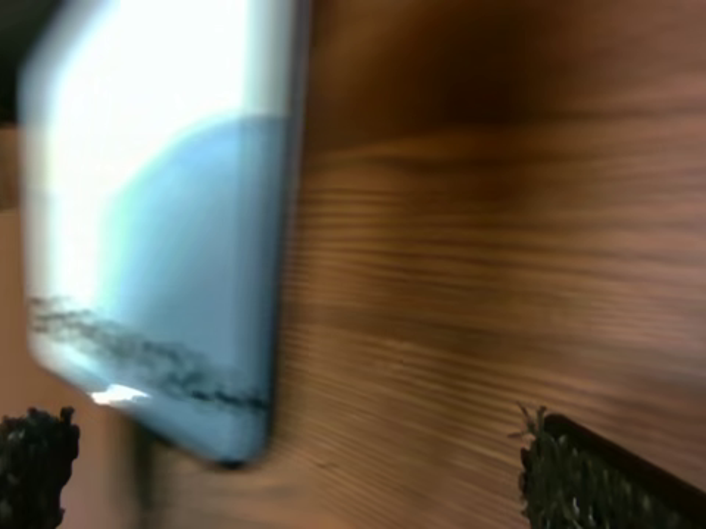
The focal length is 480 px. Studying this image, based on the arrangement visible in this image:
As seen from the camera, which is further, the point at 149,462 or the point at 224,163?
the point at 149,462

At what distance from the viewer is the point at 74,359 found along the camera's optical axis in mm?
97

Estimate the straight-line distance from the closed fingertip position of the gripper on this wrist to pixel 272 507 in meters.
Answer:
0.180

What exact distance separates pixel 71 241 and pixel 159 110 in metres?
0.037

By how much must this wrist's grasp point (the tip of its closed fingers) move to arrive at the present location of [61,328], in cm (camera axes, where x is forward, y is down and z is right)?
(0.4, -2.0, -5.4)

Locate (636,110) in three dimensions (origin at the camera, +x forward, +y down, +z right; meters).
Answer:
(0.145, -0.044, 0.081)

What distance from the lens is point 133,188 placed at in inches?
3.33

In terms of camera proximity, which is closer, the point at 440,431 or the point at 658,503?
the point at 658,503

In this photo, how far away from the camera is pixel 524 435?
161mm

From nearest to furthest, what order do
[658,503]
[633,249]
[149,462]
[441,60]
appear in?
[658,503], [633,249], [441,60], [149,462]

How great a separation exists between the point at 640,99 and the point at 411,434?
137mm

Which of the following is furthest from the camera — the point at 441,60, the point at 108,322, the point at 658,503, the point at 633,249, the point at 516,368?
the point at 441,60

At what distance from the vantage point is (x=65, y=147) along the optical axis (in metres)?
0.096

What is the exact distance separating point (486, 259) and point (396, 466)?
9.1 cm

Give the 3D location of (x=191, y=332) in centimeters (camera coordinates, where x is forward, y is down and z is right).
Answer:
(7.9, 1.2, -2.8)

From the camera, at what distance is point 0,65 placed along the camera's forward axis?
0.355 feet

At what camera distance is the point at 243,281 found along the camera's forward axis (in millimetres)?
73

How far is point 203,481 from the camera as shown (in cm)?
29.5

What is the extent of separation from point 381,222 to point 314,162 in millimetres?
57

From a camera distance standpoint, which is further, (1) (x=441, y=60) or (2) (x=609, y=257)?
(1) (x=441, y=60)

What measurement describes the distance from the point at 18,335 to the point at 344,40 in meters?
0.715

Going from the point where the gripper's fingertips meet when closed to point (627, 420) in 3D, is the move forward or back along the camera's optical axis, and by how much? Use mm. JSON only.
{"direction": "forward", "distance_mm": 47}

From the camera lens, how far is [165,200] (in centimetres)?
8.0

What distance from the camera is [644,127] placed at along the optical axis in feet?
0.471

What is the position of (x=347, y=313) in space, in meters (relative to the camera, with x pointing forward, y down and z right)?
(0.218, 0.022, -0.003)

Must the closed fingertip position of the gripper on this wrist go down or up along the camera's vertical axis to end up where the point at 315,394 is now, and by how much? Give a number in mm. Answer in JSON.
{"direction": "down", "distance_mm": 28}

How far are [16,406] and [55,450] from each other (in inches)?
30.72
